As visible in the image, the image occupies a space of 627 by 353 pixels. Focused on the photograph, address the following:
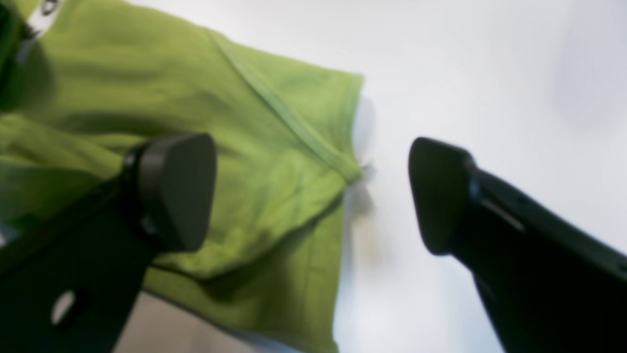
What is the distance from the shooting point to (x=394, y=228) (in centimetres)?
17.9

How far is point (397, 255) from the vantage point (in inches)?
6.92

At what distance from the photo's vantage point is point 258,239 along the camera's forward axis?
135 millimetres

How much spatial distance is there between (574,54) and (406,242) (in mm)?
198

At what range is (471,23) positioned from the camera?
8.39 inches

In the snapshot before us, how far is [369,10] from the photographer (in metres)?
0.209

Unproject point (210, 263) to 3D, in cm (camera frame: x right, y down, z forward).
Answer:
(-5.1, 4.3, 13.8)

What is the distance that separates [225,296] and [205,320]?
2.7 cm

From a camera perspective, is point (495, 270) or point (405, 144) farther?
point (405, 144)

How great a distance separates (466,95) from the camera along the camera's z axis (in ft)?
0.664

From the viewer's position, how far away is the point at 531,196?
0.190m

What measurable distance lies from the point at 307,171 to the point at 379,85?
96 millimetres

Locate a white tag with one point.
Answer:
(49, 6)

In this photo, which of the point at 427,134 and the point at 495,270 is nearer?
the point at 495,270

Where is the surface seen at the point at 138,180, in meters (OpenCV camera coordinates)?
(-0.042, 0.001, 0.066)

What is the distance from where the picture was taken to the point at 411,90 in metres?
0.200

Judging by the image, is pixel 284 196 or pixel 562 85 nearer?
pixel 284 196

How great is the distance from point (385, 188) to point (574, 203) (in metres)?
0.131
